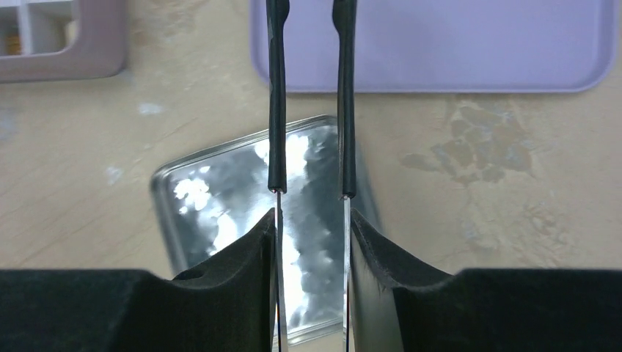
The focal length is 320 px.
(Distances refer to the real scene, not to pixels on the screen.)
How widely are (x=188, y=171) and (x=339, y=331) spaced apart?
0.202 meters

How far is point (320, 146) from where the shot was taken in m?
0.281

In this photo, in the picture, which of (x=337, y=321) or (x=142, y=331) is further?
(x=337, y=321)

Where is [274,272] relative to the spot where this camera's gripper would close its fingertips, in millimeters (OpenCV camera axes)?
(-13, 16, -41)

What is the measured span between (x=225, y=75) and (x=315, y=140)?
99 mm

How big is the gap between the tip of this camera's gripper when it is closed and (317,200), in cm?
13.5

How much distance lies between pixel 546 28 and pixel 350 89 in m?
0.257

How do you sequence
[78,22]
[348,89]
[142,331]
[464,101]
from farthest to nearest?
[464,101] > [78,22] > [348,89] > [142,331]

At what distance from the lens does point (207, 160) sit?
0.284 m

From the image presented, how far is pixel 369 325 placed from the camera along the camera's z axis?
7.7cm

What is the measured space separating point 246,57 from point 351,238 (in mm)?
226

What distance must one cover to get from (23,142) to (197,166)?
16.6cm

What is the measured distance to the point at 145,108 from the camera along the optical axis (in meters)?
0.286

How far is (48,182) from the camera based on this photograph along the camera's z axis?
29.2 cm

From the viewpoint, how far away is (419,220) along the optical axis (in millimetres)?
290

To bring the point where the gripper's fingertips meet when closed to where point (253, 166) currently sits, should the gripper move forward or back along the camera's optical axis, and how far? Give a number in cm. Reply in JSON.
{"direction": "forward", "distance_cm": 13.4}

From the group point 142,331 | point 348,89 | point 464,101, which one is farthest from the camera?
point 464,101

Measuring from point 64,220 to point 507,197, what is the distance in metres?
0.410

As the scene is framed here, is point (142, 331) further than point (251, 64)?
No

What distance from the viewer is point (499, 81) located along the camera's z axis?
0.277 meters

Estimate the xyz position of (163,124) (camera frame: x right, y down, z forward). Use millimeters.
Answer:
(-139, -52, 287)

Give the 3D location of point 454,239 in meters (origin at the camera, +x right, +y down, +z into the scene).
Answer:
(0.126, 0.053, 0.290)

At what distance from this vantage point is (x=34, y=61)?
0.237m

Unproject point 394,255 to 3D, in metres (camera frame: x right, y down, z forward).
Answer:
(0.022, 0.021, 0.089)

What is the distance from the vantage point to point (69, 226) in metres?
0.295

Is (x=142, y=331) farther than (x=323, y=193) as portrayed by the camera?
No

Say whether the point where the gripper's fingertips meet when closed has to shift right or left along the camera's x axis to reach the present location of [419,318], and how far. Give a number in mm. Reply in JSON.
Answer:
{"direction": "right", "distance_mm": 18}
